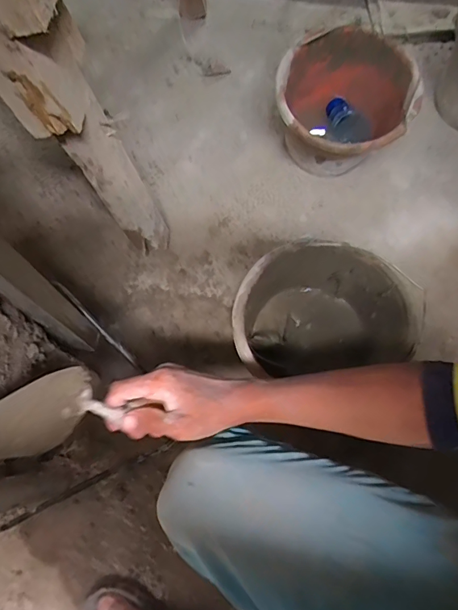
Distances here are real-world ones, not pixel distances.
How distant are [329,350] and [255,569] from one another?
1.132ft

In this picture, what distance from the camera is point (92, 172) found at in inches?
22.47

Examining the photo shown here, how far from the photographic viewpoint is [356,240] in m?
0.813

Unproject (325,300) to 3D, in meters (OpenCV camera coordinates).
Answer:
(0.153, -0.008, 0.685)

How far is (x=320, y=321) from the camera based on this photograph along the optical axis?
27.17 inches

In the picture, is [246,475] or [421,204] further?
[421,204]

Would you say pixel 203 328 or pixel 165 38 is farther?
pixel 165 38

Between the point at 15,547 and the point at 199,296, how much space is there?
0.458m

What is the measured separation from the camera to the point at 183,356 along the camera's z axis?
72.2 centimetres

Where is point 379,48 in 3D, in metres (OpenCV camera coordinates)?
(0.239, -0.407, 0.689)

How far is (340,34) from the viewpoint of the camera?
704mm

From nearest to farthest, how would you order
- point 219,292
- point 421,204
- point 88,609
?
point 88,609, point 219,292, point 421,204

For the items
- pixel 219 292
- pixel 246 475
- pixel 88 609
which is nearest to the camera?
pixel 246 475

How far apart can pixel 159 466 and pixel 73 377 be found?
1.069 feet

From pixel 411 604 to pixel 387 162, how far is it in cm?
66.8

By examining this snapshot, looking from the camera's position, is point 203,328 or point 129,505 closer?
point 129,505

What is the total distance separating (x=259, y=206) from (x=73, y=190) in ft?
1.106

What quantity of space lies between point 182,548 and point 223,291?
0.420 meters

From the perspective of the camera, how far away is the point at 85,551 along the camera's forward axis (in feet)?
2.041

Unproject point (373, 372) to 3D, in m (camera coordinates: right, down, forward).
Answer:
(0.134, 0.063, 0.402)

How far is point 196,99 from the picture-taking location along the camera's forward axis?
0.846m

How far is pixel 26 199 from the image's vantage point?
2.540ft

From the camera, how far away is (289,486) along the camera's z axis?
41.0 cm
